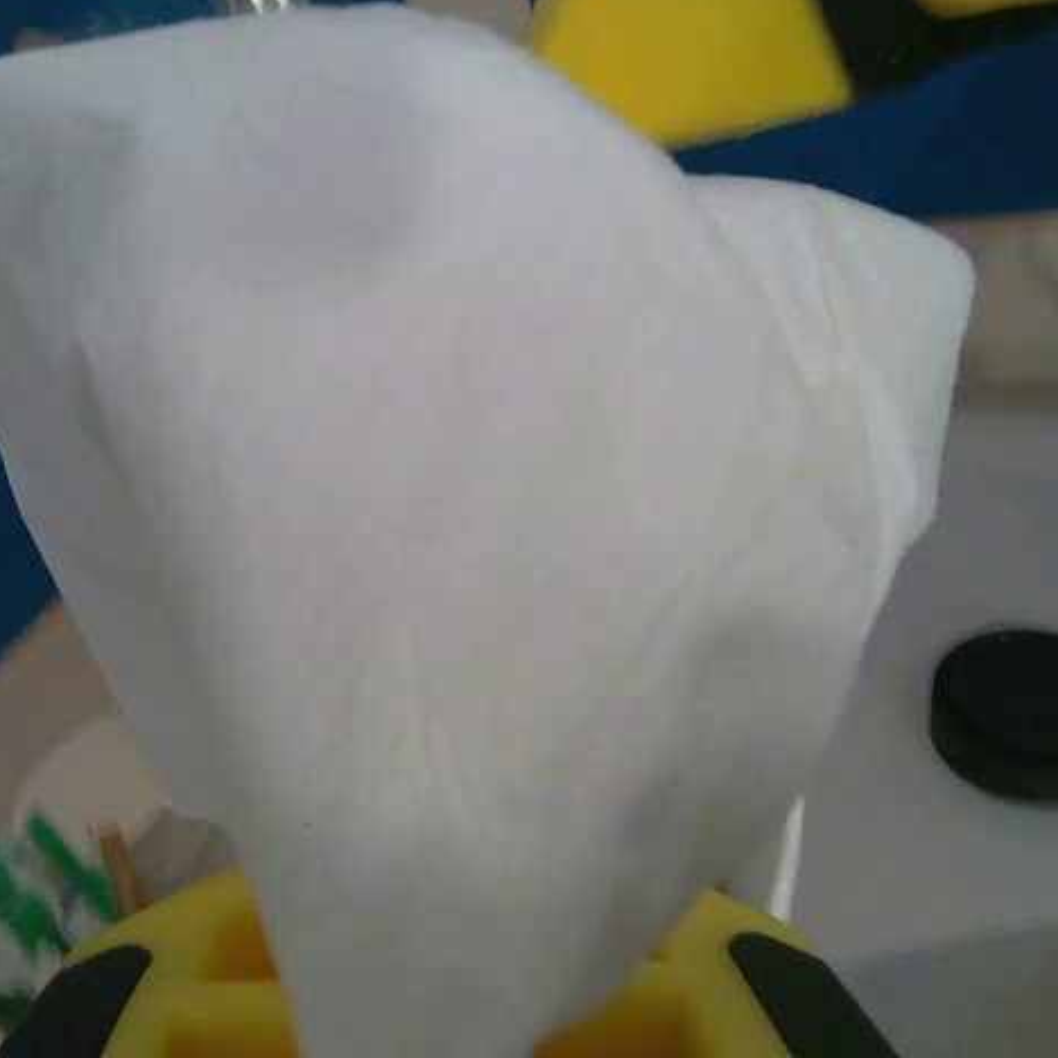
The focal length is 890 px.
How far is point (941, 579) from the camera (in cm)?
57.0
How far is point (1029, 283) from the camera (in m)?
0.644
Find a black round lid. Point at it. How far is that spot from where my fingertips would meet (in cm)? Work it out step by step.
Where the fingertips would meet: pixel (441, 845), depth ~ 9.4 cm
Black round lid: pixel (1036, 713), depth ~ 44.0 cm
Forward = object depth - fingertip depth = 44.0 - 9.4 = 34.6 cm
Right of the fingertips ~ 30.3 cm
Down from the fingertips ~ 6.5 cm
Total distance = sqrt(forward**2 + right**2 + down**2) = sqrt(34.6**2 + 30.3**2 + 6.5**2) = 46.4 cm
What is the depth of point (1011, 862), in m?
0.436
